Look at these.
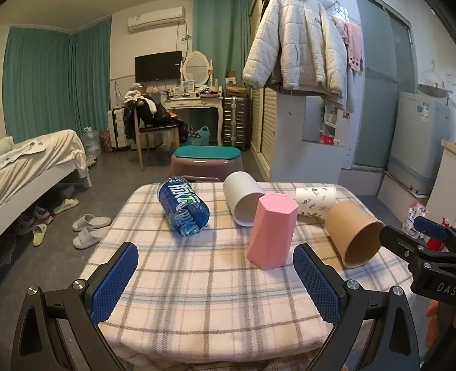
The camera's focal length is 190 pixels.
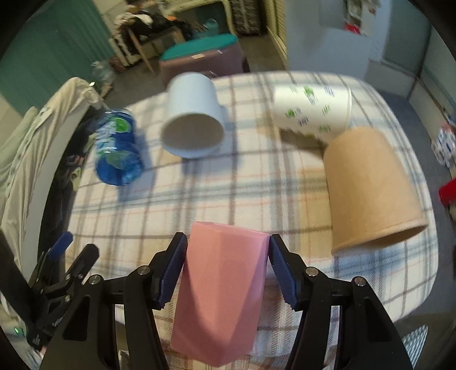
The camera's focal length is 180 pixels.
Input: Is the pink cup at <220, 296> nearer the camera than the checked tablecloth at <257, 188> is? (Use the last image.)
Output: yes
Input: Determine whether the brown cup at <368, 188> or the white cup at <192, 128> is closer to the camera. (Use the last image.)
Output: the brown cup
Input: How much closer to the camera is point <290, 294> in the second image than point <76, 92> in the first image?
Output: 2316 millimetres
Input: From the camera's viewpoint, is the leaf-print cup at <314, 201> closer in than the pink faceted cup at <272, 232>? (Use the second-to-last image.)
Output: no
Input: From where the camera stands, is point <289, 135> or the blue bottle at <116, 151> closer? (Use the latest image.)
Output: the blue bottle at <116, 151>
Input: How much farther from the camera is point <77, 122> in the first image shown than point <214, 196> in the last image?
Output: 2447 millimetres
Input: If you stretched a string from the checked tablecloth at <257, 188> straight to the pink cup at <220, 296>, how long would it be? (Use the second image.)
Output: ~117 millimetres
